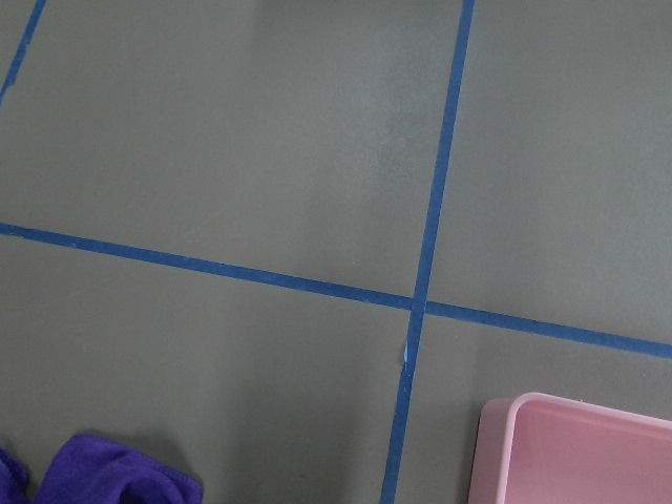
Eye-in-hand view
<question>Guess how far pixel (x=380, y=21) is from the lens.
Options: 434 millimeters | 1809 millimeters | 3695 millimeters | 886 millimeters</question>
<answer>434 millimeters</answer>
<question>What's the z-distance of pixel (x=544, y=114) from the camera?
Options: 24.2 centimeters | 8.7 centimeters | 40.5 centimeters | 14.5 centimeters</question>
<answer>40.5 centimeters</answer>
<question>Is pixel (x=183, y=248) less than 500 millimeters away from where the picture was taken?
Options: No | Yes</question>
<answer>Yes</answer>
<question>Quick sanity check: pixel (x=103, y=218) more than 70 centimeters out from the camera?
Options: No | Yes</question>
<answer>No</answer>
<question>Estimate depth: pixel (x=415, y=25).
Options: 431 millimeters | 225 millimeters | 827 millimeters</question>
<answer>431 millimeters</answer>
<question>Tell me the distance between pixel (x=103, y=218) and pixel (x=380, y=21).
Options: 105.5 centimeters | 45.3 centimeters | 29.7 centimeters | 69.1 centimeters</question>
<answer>29.7 centimeters</answer>
